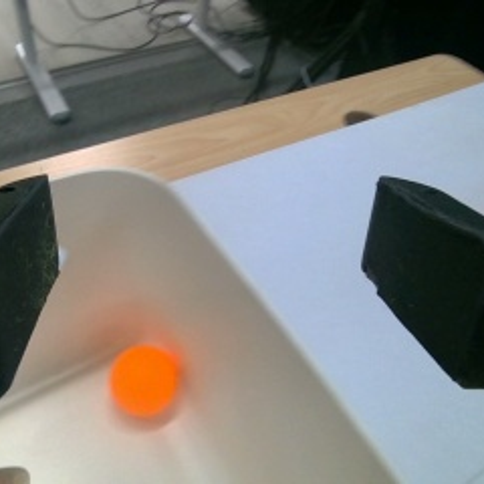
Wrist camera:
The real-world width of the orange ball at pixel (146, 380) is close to 4 centimeters.
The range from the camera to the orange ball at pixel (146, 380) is 26 centimeters.
